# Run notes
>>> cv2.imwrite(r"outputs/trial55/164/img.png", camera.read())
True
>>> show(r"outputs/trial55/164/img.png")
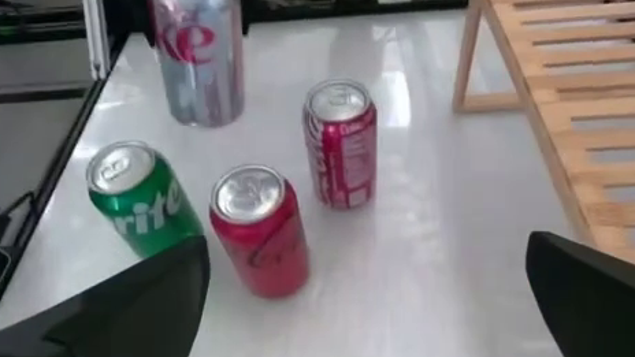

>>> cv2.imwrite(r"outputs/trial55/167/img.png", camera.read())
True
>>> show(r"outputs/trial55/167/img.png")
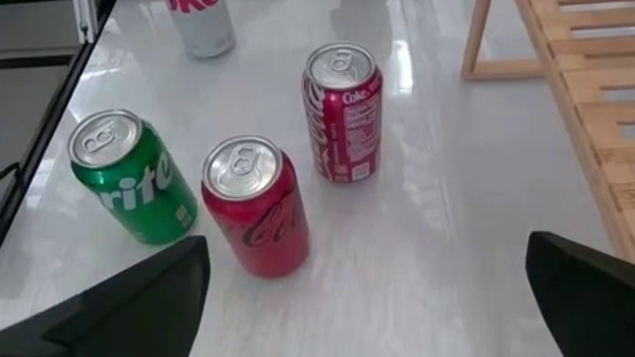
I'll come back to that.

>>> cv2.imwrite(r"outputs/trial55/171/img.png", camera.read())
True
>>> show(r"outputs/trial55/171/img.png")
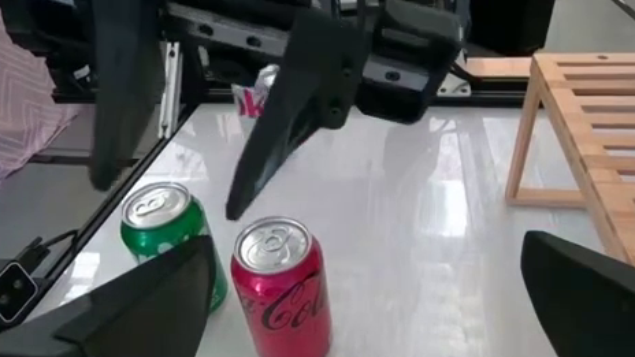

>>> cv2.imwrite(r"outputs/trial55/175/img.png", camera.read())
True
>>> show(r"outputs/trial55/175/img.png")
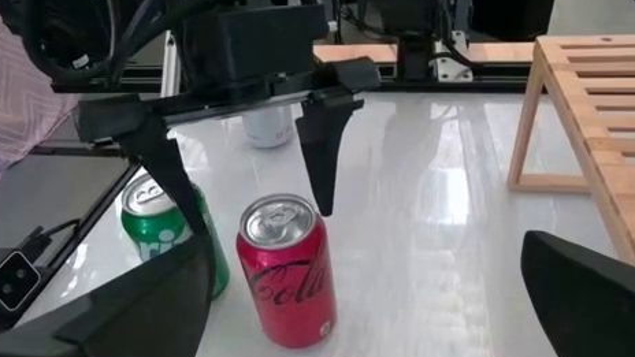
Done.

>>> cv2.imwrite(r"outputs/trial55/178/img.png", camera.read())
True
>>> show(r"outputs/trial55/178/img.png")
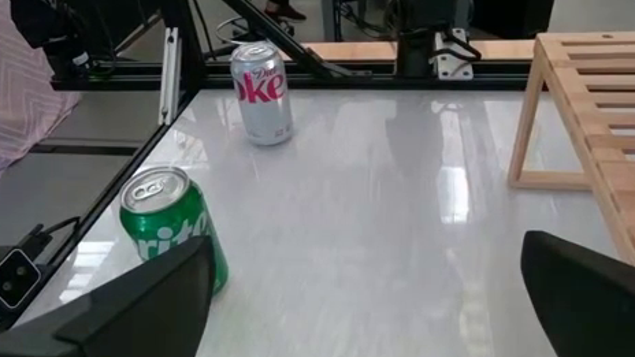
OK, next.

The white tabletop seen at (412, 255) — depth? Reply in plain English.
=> Roughly 0.438 metres.
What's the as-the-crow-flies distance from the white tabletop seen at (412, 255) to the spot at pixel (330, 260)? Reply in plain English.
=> ~0.082 metres
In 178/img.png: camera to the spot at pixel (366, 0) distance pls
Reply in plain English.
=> About 3.016 metres.
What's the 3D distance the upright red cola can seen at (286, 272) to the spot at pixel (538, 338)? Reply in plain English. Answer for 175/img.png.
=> Best guess: 0.223 metres.
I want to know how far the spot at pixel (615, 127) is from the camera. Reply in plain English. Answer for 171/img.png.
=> Somewhere near 0.307 metres.
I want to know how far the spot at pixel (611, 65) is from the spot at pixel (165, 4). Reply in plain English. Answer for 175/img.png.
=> Around 0.330 metres, point to point.
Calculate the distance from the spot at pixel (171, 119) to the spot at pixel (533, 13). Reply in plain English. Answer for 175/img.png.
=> Just about 2.903 metres.
